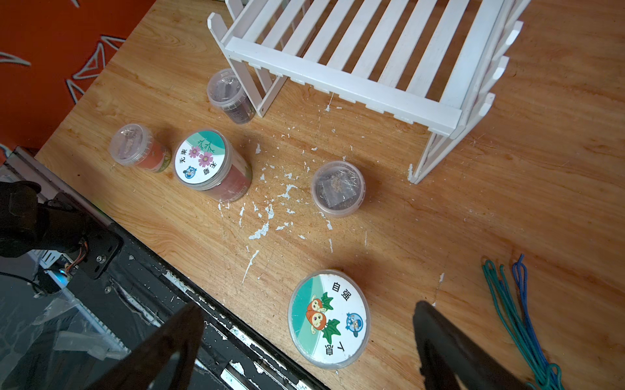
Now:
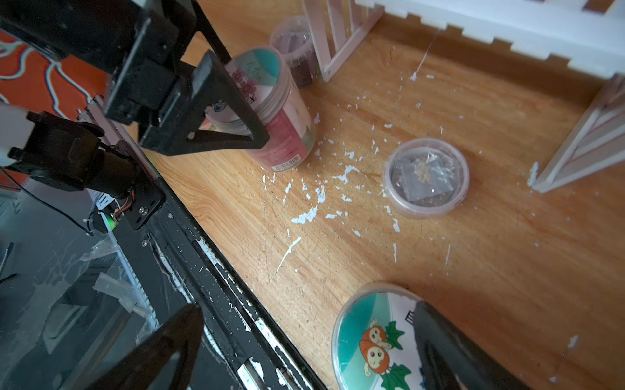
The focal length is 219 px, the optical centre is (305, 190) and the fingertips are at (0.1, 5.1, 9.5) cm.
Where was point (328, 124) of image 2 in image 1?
[268, 152]
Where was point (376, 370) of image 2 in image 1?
[318, 328]
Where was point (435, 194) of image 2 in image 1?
[346, 199]
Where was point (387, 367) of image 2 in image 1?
[325, 323]
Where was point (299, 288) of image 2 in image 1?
[263, 291]
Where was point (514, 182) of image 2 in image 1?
[400, 179]
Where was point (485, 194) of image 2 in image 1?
[384, 191]
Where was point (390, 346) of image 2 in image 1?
[325, 309]
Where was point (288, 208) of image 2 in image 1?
[244, 228]
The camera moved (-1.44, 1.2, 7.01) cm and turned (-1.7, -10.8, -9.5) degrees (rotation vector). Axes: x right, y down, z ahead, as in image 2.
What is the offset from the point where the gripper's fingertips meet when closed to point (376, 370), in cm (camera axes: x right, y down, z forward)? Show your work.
In image 1: (318, 328)
Lens distortion: small
Corrected for the turn = (318, 328) rotated by (1.7, 10.8, 9.5) degrees = (337, 325)
Shift in y = 325 − 370 = -45 px
Pixels from centre = 325 − 190 = 135 px
Depth = (focal length × move down − pixels from centre × move ahead) / shift = (219 × 1.2 − 135 × 7.01) / (-45) = (262.8 − 946.35) / (-45) = -683.55 / (-45) = 15.2 cm
Right of the camera ≈ 5.0 cm
Down from the camera ≈ 11.7 cm
Offset = (right, down, depth) − fingertips = (5.0, 11.7, 15.2) − (0.1, 5.1, 9.5) = (4.9, 6.6, 5.7) cm
Would the fingertips close on that exact spot? no
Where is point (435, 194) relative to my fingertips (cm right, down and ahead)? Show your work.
In image 1: (346, 199)
Lens distortion: small
Corrected for the turn = (346, 199) rotated by (1.7, 10.8, 9.5) degrees = (389, 203)
Shift in x = 389 − 435 = -46 px
Pixels from centre = 389 − 305 = 84 px
Depth = (focal length × move right − pixels from centre × move ahead) / shift = (219 × (-1.44) − 84 × 7.01) / (-46) = (-315.36 − 588.84) / (-46) = -904.2 / (-46) = 19.7 cm
Right of the camera = (x − centre x) × depth / focal length = (435 − 305) × 19.7 / 219 = 11.7 cm
Down from the camera = (y − centre y) × depth / focal length = (194 − 190) × 19.7 / 219 = 0.4 cm
Offset = (right, down, depth) − fingertips = (11.7, 0.4, 19.7) − (0.1, 5.1, 9.5) = (11.6, -4.7, 10.2) cm
Would the fingertips close on that exact spot? no
